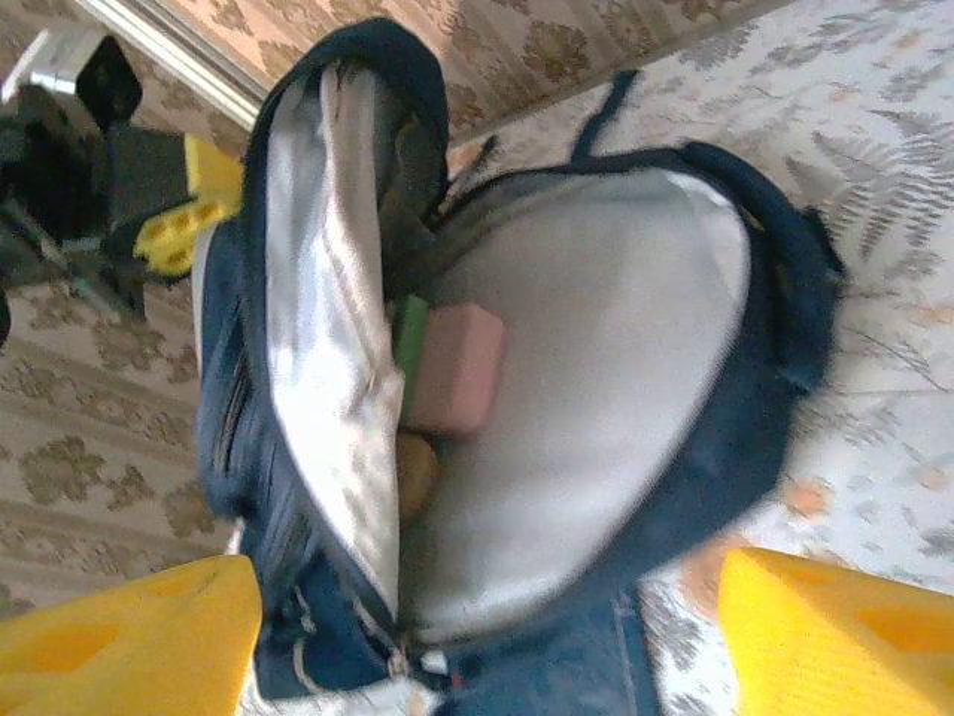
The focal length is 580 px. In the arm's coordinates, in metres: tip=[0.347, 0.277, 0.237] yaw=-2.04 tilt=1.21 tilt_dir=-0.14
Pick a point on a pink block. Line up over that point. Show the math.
Pink block: at (455, 366)
Spot straight below the gripper: (853, 696)
Gap right in the image ≈ -0.115 m
Gap up in the image ≈ 0.160 m
Image right, in the arm's axes = (cos(yaw), sin(yaw)) = (cos(-2.04), sin(-2.04)) = (-0.452, -0.892)
Image up, in the arm's axes = (-sin(yaw), cos(yaw)) = (0.892, -0.452)
Move = gap right · image right + gap up · image up = -0.115 · (-0.452, -0.892) + 0.160 · (0.892, -0.452) = (0.195, 0.030) m
New position = tip + move = (0.347, 0.277) + (0.195, 0.030) = (0.542, 0.307) m
Distance to move = √(0.195² + 0.030²) = 0.197 m
Lined up to begin with (within 0.02 m)? 0.197 ≥ 0.02, so no
